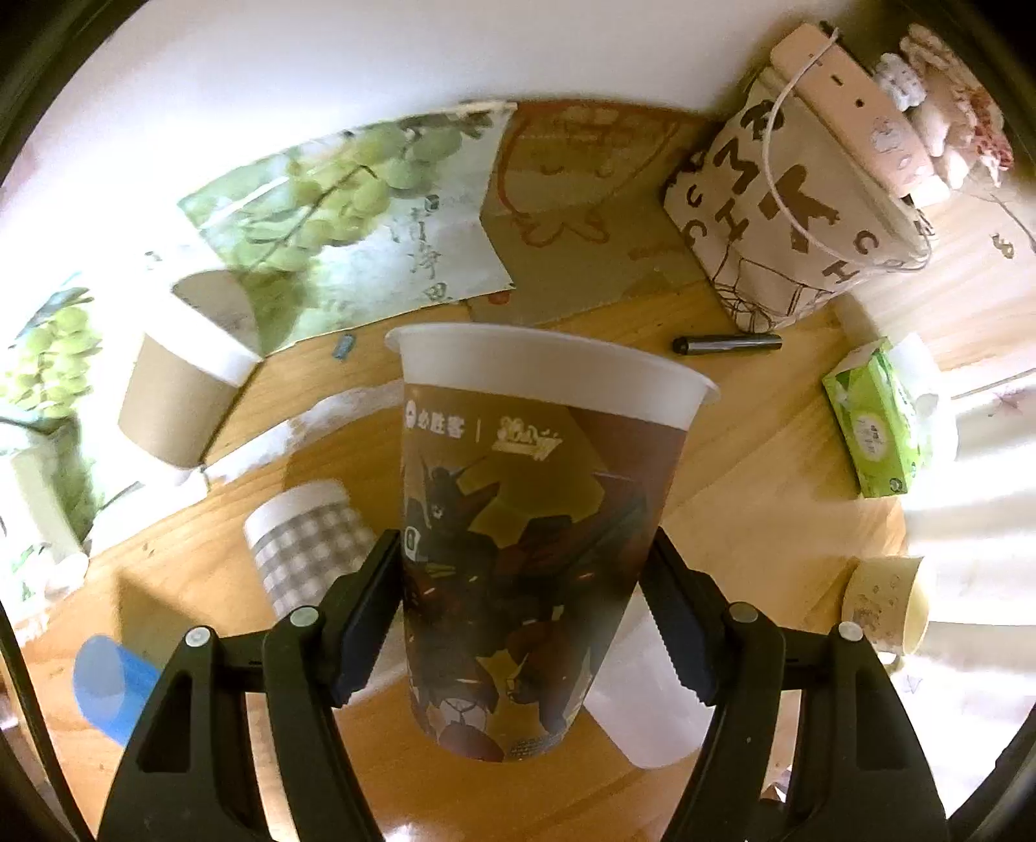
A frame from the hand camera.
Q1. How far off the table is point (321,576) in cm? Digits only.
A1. 5.7

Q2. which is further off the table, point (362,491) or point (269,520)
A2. point (269,520)

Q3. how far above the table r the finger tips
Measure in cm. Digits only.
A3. 7.4

